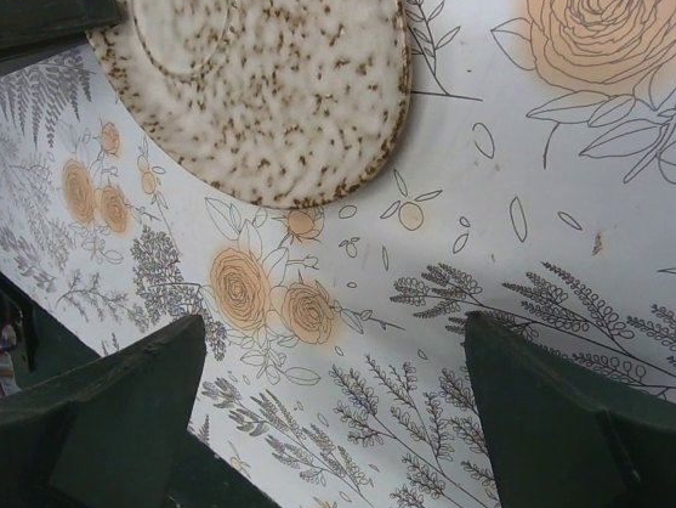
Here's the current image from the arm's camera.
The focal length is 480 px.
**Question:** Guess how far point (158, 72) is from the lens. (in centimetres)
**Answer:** 21 cm.

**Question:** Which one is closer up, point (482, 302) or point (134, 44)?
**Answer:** Point (482, 302).

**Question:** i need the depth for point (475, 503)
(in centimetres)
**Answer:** 17 cm.

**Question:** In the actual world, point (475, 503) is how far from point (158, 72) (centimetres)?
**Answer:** 22 cm.

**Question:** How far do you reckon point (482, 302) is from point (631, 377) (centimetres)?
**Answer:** 4 cm.

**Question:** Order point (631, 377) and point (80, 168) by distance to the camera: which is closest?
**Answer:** Point (631, 377).

